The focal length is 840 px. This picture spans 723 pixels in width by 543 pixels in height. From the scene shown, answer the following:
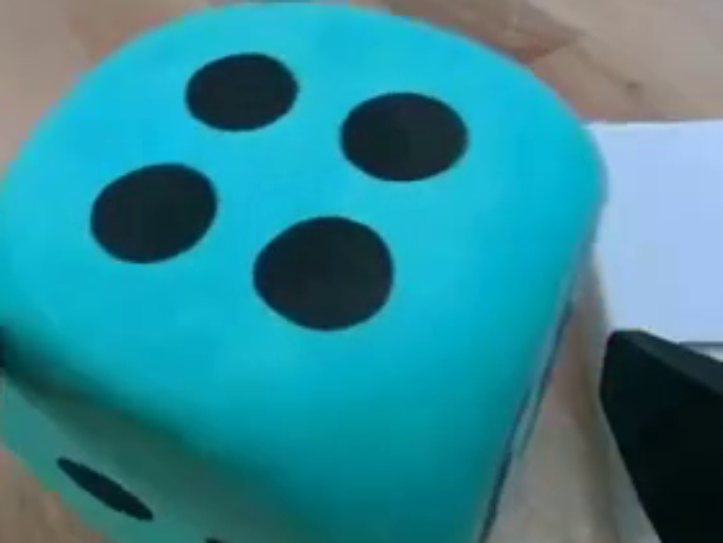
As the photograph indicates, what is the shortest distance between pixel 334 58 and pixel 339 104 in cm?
1.1

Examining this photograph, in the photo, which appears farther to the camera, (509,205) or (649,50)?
(649,50)

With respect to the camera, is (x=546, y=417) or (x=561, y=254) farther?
(x=546, y=417)

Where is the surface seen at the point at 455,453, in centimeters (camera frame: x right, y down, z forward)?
(1.0, 2.0, 9.6)

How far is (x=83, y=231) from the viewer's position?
0.348 ft

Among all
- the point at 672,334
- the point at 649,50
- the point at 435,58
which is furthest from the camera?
the point at 649,50

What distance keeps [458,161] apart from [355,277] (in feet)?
0.076

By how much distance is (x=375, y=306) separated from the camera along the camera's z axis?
0.099 metres

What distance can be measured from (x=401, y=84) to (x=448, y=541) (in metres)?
0.062

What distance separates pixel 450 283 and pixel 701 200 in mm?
108

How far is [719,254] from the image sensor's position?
18.1 cm

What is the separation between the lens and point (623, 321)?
0.562ft

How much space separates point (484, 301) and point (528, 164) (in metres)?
0.022

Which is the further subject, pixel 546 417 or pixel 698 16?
pixel 698 16

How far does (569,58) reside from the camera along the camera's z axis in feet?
0.811

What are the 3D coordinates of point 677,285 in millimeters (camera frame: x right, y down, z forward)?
(61, 2, 176)

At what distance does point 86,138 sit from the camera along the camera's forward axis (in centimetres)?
11.6

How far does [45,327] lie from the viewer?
0.099 meters

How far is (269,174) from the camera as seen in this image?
0.365 feet

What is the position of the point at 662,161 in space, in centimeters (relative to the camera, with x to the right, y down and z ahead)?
(6.5, -2.5, 19.6)

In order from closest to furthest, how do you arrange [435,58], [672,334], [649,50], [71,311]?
[71,311], [435,58], [672,334], [649,50]

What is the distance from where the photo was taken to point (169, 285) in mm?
101
